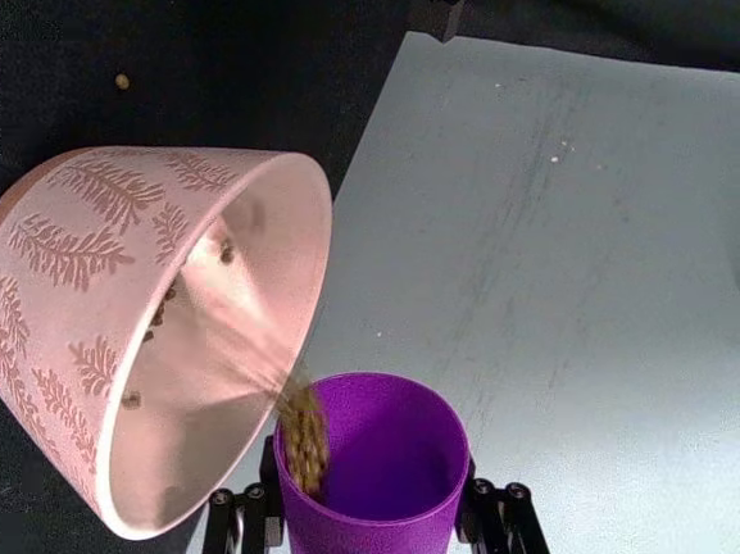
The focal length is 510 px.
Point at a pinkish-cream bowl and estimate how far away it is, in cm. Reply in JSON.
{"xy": [73, 280], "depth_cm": 12.8}
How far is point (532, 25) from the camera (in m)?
0.658
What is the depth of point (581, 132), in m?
0.717
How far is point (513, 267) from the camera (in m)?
0.701
